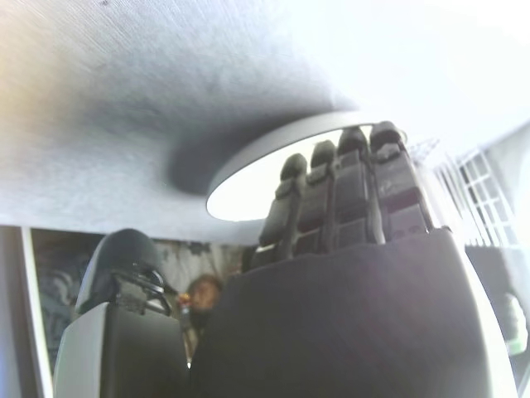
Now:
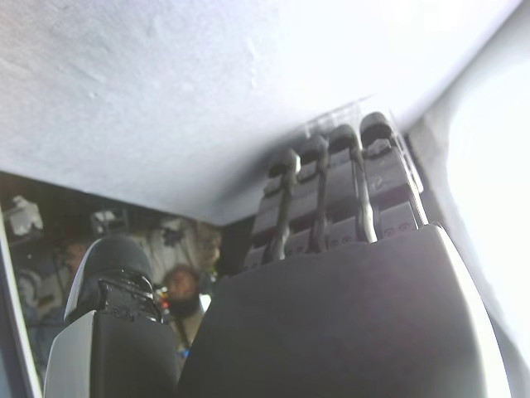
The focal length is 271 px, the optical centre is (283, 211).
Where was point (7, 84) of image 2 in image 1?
[27, 154]
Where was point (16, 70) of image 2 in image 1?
[36, 138]
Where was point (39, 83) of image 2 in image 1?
[66, 149]
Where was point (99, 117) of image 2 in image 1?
[138, 174]
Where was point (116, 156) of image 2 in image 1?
[152, 205]
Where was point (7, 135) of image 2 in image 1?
[29, 198]
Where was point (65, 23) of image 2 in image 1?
[101, 86]
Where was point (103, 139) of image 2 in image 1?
[140, 193]
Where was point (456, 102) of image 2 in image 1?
out of view
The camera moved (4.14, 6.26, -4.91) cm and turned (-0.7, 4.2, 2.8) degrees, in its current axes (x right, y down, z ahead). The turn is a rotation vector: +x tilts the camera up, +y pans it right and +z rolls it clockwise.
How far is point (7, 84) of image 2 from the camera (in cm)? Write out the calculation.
In image 1: (27, 154)
Lens distortion: too large to triangulate
Depth ≈ 18.3 cm
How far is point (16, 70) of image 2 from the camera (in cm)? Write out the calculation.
In image 1: (36, 138)
Lens distortion: too large to triangulate
Depth ≈ 17.6 cm
